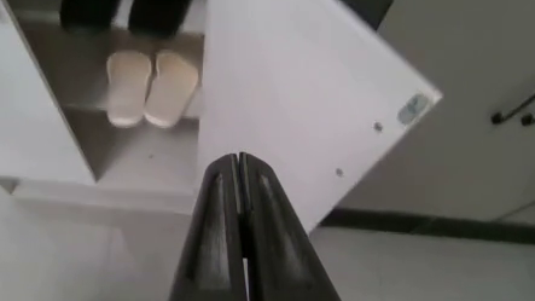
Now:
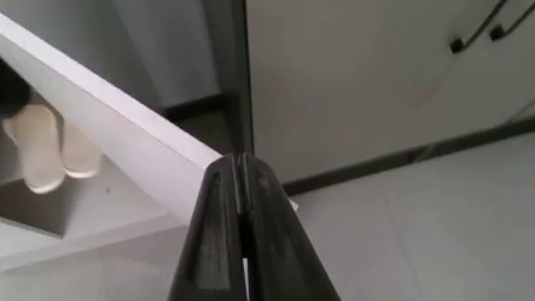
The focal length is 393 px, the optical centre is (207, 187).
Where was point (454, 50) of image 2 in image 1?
[494, 121]
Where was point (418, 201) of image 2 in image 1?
[402, 268]
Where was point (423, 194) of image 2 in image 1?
[407, 264]
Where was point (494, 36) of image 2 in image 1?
[524, 122]
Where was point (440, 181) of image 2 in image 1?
[424, 259]
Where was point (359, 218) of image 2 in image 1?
[348, 265]
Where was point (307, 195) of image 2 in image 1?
[316, 229]
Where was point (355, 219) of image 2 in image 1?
[345, 265]
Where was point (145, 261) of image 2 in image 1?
[151, 236]
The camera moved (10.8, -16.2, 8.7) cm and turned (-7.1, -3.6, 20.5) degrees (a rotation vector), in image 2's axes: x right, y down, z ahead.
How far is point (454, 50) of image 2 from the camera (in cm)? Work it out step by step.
In image 1: (494, 121)
Lens distortion: too large to triangulate
Estimated depth ≈ 42.1 cm
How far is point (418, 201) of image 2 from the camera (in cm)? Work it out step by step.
In image 1: (402, 268)
Lens distortion: small
Corrected for the turn = (402, 268) rotated by (7.1, 3.6, -20.5) degrees = (440, 142)
Parallax in y = 142 − 201 = -59 px
Pixels from centre = 142 − 187 = -45 px
Depth = (focal length × move down − pixels from centre × move ahead) ÷ parallax = (393 × (-16.2) − (-45) × 8.7) ÷ (-59) = (-6366.6 − (-391.5)) ÷ (-59) = -5975.1 ÷ (-59) = 101.3 cm
